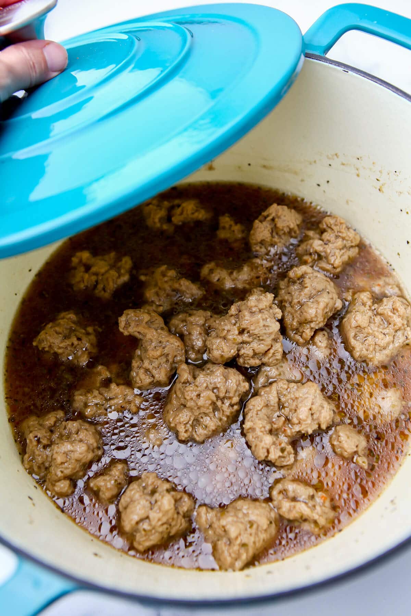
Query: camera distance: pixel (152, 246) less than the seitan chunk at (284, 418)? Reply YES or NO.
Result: NO
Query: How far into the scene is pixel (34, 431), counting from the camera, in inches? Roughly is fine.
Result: 14
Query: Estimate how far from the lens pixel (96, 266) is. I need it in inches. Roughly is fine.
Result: 17
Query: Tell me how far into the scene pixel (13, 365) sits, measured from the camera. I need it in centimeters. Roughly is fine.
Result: 40
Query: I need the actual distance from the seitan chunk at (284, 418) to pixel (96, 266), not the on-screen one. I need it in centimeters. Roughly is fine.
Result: 16
